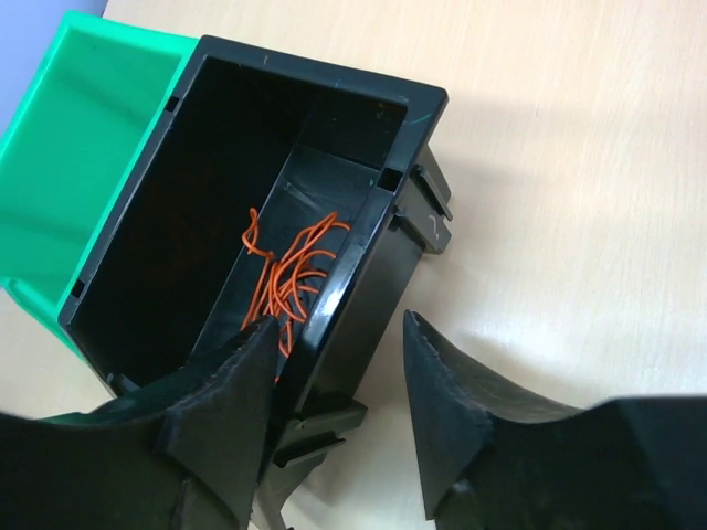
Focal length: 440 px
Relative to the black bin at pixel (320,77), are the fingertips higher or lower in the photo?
lower

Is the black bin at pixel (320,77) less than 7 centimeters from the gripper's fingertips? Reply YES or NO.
NO

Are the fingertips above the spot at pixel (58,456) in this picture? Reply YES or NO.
YES

